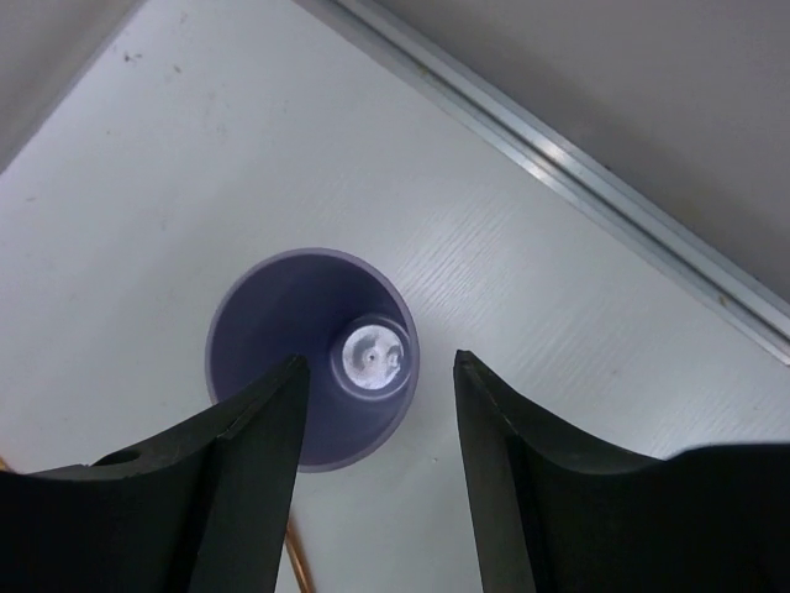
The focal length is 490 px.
How far does the metal rail seen at (593, 199) sit from the gripper fingertips, in inches?
About 8.8 in.
In this wrist-cam shot, is the open cup seen at (285, 335) right of the fingers?
No.
How far into the scene is the open cup seen at (285, 335), counting from the camera, in inches?
About 9.6 in.
